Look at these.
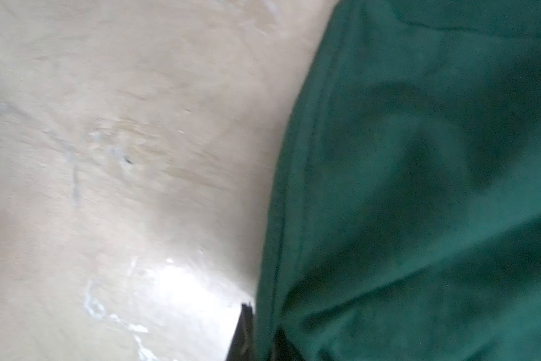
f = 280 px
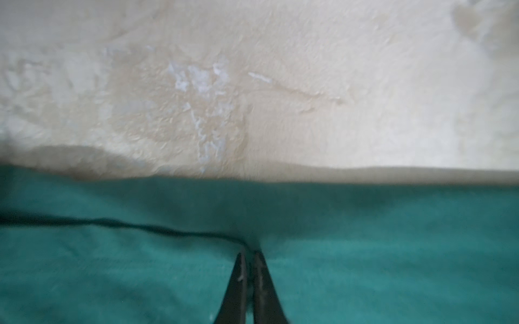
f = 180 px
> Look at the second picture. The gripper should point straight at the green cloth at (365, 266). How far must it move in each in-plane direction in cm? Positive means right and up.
[+6.2, -0.4]
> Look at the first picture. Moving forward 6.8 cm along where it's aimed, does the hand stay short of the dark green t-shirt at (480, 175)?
nope
